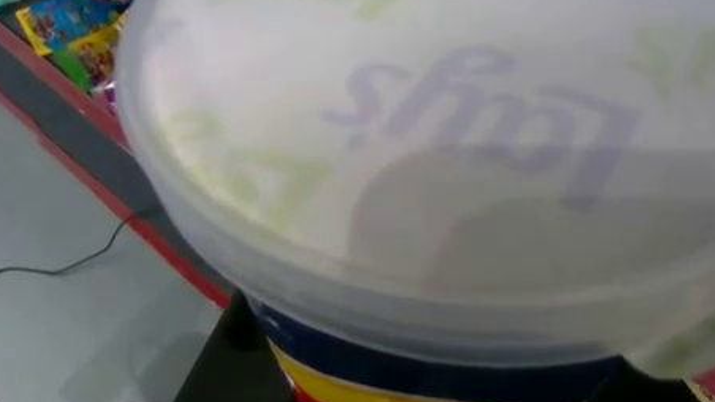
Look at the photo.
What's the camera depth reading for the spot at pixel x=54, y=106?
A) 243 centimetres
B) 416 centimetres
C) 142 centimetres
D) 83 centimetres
C) 142 centimetres

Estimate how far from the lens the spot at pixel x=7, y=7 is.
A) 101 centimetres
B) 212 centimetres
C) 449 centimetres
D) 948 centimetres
A) 101 centimetres

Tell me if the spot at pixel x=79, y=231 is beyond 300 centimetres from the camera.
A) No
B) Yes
A) No

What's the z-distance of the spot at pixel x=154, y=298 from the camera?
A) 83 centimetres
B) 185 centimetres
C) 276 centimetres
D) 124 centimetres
D) 124 centimetres

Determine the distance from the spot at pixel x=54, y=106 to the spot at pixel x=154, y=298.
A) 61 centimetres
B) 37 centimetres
A) 61 centimetres

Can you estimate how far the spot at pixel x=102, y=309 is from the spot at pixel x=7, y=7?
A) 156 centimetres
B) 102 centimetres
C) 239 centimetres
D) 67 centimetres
D) 67 centimetres

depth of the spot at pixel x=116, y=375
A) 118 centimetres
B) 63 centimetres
A) 118 centimetres

